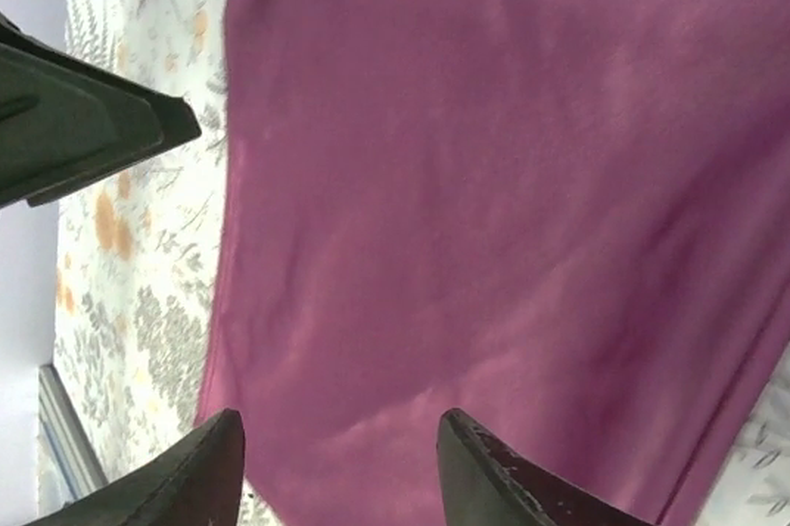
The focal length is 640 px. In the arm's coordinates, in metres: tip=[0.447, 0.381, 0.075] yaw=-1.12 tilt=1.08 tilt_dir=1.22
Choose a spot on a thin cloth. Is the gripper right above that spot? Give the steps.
Thin cloth: at (556, 165)
Going straight down, the gripper lands at: (523, 376)
Offset right in the image ≈ 0.008 m
Offset up in the image ≈ 0.060 m
Image right, in the arm's axes = (cos(yaw), sin(yaw)) = (cos(-1.12), sin(-1.12)) = (0.436, -0.900)
Image up, in the arm's axes = (-sin(yaw), cos(yaw)) = (0.900, 0.436)
Move = offset right × image right + offset up × image up = 0.008 × (0.436, -0.900) + 0.060 × (0.900, 0.436) = (0.057, 0.019) m
Goal = tip + move = (0.447, 0.381) + (0.057, 0.019) = (0.504, 0.400) m
Distance to move = √(0.057² + 0.019²) = 0.060 m
Lined up (within 0.02 m)? 0.060 ≥ 0.02, so no
